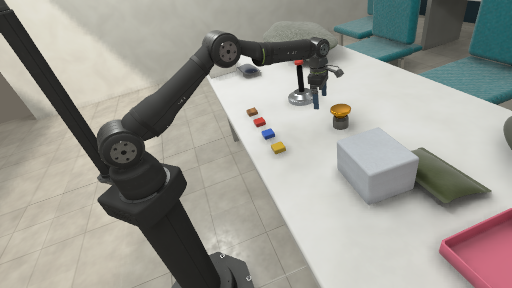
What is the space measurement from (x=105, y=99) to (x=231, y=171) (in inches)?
118.11

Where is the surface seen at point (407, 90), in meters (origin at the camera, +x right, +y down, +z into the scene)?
(0.734, -0.259, 1.314)

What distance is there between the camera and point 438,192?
0.770 m

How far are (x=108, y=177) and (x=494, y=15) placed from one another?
7.365ft

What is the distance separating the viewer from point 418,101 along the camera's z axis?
4.005 feet

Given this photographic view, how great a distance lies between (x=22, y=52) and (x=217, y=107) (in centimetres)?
249.0

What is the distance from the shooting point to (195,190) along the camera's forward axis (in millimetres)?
2105

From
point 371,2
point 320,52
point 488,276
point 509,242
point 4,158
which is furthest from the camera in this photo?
point 4,158

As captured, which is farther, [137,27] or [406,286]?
[137,27]

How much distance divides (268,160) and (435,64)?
2.883 metres

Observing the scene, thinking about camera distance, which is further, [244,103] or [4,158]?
[4,158]

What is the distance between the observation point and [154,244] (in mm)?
996

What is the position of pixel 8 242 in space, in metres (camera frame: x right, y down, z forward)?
(-1.864, 0.742, 2.042)

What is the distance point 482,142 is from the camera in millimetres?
945

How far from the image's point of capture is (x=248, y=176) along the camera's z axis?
6.947 ft

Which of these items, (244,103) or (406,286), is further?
(244,103)

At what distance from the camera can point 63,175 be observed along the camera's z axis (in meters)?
2.645

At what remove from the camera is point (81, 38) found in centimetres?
365.8

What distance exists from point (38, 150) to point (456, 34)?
5.257m

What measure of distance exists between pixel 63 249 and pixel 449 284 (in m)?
2.218

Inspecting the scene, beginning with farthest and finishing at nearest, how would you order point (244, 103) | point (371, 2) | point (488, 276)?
point (371, 2) → point (244, 103) → point (488, 276)

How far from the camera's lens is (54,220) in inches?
84.31

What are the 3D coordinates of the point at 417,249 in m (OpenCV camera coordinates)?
(0.412, 0.269, 0.692)
